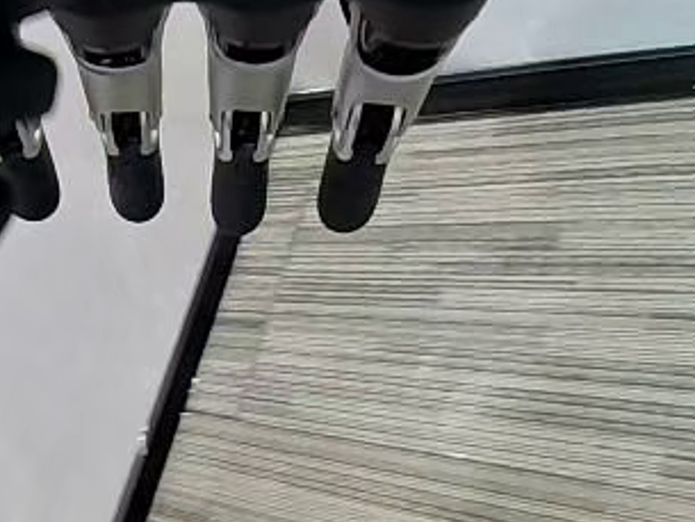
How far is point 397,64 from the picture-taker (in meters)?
0.133

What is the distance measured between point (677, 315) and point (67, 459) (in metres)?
0.546

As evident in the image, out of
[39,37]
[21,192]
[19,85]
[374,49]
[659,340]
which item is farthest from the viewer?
[659,340]

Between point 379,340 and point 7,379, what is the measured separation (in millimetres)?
384

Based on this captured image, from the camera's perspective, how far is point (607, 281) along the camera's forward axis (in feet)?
2.399

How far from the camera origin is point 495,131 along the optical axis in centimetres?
86.0

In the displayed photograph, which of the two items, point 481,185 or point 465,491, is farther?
point 481,185

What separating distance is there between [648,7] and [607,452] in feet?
1.258

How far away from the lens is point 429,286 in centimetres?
78.4

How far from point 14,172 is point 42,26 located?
0.494 meters

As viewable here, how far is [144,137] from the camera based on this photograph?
0.166 metres

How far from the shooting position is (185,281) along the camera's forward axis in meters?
0.738

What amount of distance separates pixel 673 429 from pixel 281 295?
39.7 centimetres

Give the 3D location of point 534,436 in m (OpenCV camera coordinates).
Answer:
(0.162, 0.158, 0.672)

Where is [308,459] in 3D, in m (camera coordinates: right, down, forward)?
(-0.037, 0.200, 0.717)

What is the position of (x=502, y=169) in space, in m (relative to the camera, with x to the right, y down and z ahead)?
(0.153, -0.090, 0.830)

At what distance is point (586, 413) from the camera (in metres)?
0.671

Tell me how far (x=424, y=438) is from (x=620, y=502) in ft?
0.542

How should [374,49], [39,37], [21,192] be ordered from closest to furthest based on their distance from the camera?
1. [374,49]
2. [21,192]
3. [39,37]

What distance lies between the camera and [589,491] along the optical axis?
63.4 centimetres

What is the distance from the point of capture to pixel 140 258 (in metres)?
0.677

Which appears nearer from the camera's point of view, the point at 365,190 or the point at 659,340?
the point at 365,190

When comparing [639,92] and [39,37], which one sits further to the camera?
[639,92]
